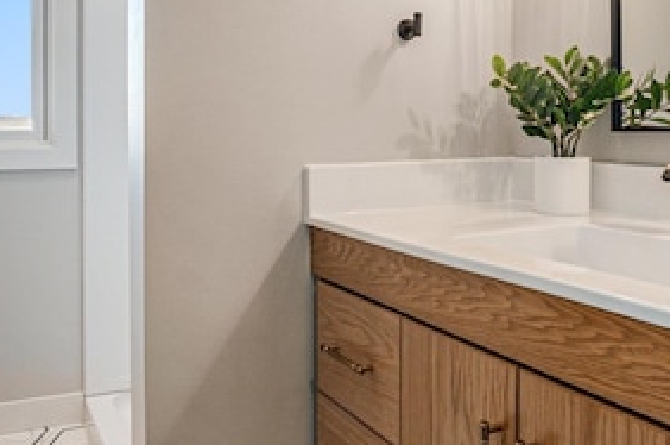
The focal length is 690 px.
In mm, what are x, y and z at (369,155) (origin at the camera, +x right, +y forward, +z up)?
(76, 1553, 155)

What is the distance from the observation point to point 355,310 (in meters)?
1.36

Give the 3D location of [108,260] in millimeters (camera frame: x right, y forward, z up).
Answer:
(-859, 2619, -134)

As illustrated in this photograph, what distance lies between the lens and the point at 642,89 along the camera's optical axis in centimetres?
142

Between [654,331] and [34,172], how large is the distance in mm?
2255

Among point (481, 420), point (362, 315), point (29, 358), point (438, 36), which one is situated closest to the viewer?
point (481, 420)

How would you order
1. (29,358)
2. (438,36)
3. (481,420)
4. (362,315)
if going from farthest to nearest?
(29,358)
(438,36)
(362,315)
(481,420)

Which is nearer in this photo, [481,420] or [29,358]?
[481,420]

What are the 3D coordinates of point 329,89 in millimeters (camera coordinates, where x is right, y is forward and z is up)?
(-14, 1495, 296)

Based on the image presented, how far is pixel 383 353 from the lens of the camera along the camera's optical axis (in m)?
1.28

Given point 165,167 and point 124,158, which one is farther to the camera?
point 124,158

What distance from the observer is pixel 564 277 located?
89 cm

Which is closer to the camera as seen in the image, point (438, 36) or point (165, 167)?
point (165, 167)

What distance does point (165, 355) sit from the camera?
1409mm

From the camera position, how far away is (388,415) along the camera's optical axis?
1275mm

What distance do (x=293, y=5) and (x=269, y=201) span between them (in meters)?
0.42

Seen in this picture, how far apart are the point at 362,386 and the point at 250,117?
0.57 metres

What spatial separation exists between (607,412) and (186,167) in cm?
87

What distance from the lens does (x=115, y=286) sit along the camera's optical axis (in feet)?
8.68

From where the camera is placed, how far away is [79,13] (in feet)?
8.06

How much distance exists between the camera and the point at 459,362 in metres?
1.08

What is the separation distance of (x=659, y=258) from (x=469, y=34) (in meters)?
0.71

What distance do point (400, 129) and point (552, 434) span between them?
0.83 metres
